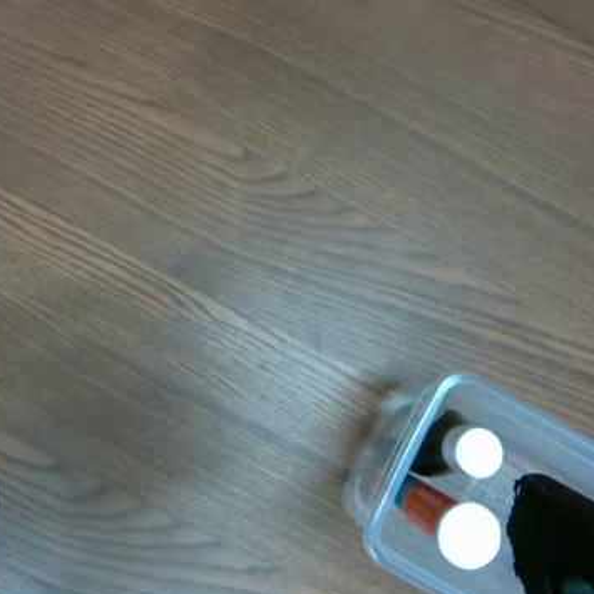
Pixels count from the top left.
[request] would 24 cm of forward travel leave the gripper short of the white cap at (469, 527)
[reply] Nope
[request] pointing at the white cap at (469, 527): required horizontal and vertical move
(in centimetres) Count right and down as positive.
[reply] (11.9, 16.6)
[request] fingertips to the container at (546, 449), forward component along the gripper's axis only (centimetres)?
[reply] 27.6
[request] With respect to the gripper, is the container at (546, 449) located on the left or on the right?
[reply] right
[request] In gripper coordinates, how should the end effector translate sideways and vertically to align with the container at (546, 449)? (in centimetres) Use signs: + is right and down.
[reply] (24.4, 23.2)
